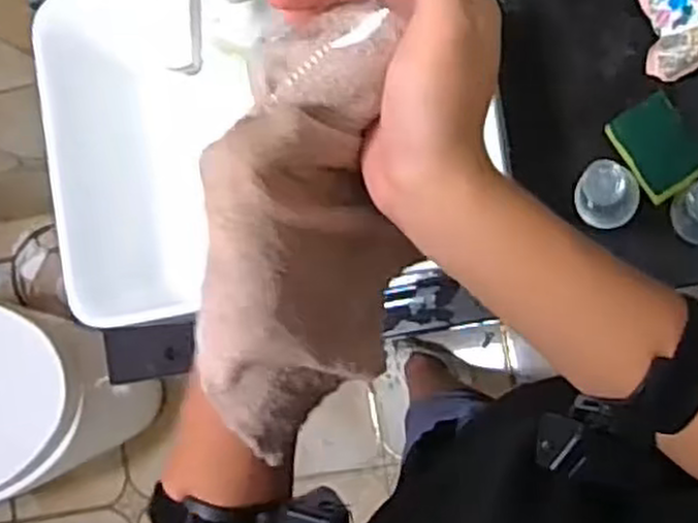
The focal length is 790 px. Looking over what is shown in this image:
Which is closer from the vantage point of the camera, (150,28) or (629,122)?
(629,122)

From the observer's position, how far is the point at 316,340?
0.41 metres

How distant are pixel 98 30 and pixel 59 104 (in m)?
0.09

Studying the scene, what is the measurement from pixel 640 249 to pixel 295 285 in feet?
1.87

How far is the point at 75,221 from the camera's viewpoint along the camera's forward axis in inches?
35.75

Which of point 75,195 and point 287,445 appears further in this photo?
point 75,195

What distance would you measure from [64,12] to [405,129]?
2.257 feet

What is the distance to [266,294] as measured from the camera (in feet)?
1.23

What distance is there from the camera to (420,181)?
0.35 m

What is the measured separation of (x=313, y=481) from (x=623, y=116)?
3.654 ft

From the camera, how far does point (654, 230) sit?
0.82 metres

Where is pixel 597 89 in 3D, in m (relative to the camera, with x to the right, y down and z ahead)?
(0.284, -0.194, 0.875)

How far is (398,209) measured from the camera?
14.91 inches

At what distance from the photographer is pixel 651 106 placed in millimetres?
800

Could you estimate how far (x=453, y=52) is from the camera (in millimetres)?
331

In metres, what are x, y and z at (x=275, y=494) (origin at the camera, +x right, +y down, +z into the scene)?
(-0.038, 0.128, 0.433)

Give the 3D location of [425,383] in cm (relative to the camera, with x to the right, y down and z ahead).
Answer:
(15.1, 23.1, 146.5)

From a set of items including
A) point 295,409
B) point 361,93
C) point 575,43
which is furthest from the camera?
point 575,43

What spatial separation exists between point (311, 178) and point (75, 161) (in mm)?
582

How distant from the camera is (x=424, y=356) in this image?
4.849 feet

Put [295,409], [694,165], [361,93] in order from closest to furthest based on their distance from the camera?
[361,93]
[295,409]
[694,165]

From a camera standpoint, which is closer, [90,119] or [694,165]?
[694,165]

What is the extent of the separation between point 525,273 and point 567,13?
2.072ft
